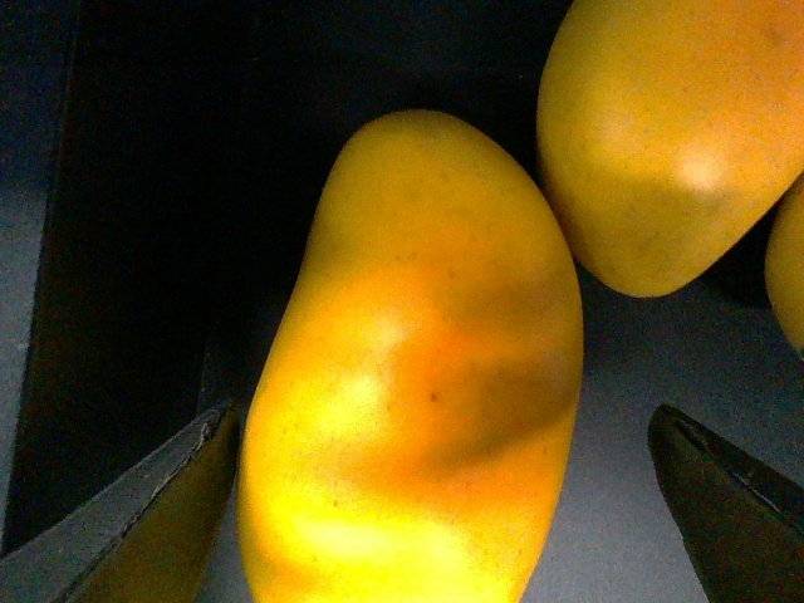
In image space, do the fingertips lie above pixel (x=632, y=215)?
no

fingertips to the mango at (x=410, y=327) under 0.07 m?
yes

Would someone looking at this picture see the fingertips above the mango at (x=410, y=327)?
no

